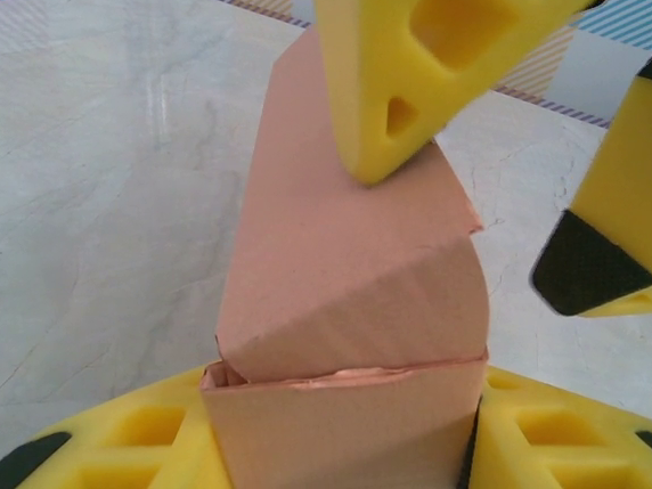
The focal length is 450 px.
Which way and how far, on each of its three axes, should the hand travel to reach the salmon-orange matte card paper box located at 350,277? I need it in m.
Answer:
0.001 left, 0.041 up, 0.021 back
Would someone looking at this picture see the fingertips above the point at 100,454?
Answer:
yes
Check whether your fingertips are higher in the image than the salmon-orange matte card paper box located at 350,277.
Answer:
no
